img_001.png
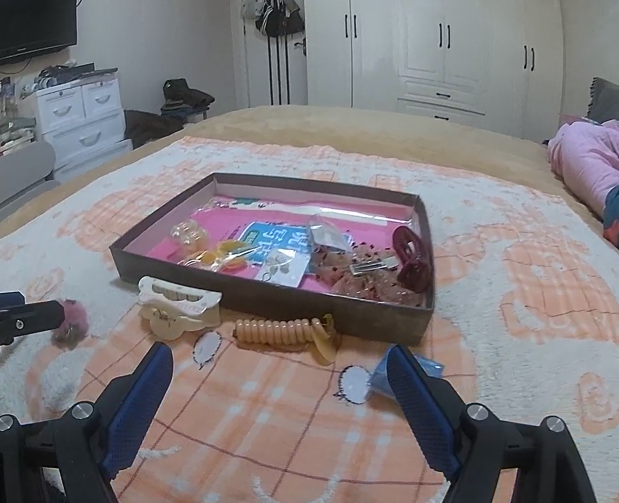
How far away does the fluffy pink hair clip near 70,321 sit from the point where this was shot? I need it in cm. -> 19.2 cm
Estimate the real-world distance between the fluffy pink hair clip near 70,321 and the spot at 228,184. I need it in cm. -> 30.6 cm
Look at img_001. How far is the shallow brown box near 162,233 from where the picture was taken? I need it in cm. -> 34.4 cm
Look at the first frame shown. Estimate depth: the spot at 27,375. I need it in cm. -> 15.9 cm
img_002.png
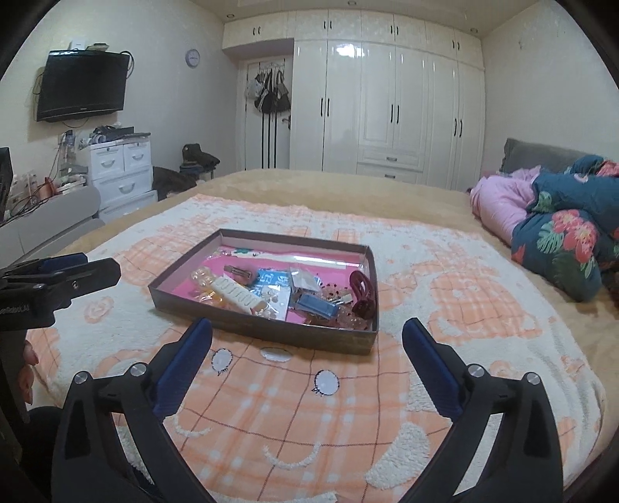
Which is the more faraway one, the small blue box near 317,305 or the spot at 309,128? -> the spot at 309,128
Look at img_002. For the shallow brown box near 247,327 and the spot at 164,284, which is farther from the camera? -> the spot at 164,284
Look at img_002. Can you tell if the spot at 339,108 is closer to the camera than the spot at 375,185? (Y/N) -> N
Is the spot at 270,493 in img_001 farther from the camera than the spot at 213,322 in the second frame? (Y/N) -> N
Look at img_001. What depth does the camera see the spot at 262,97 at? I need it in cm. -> 315.8 cm
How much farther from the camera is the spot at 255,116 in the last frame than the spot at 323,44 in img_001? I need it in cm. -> 73.8 cm
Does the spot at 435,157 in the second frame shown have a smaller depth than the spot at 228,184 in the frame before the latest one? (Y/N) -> N
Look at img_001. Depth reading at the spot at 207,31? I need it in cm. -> 237.0 cm
